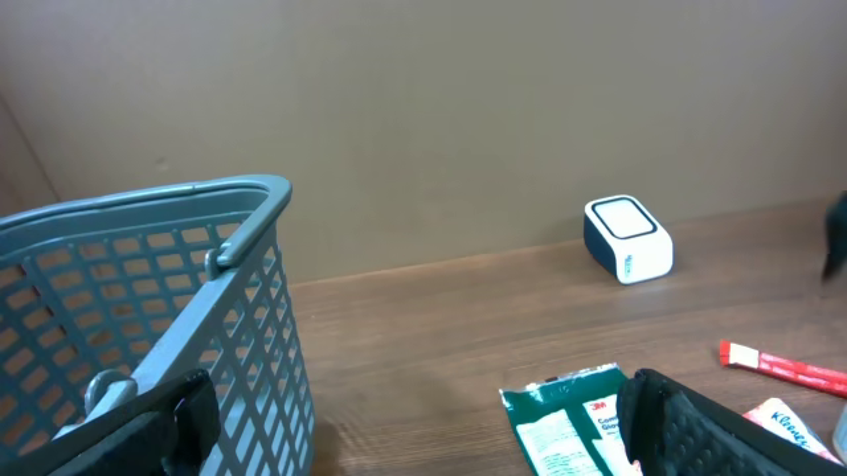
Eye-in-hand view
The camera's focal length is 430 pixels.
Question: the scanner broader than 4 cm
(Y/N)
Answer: Y

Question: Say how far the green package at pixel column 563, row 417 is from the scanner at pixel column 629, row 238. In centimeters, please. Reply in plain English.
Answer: The actual distance between the green package and the scanner is close to 30.2 cm.

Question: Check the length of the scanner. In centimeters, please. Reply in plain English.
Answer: The longest visible dimension of the scanner is 14.9 cm.

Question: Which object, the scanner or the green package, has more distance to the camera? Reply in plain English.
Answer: Comparing the scanner with the green package, the object at greater depth is the scanner.

